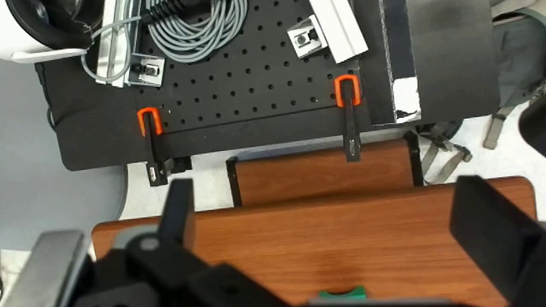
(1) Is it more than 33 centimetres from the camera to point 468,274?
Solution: yes
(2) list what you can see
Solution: perforated black board, coiled grey cable, two orange and black clamps, metal brackets, wooden surfaces, small green object
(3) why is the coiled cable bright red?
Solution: It isn't red, the coiled cable is grey.
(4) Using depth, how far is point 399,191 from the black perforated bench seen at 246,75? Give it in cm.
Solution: 25 centimetres
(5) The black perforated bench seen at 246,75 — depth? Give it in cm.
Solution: 63 centimetres
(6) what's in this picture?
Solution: A view down past dark gripper parts onto a wooden surface and a black perforated board with orange and black clamps, metal brackets and a coiled grey cable.
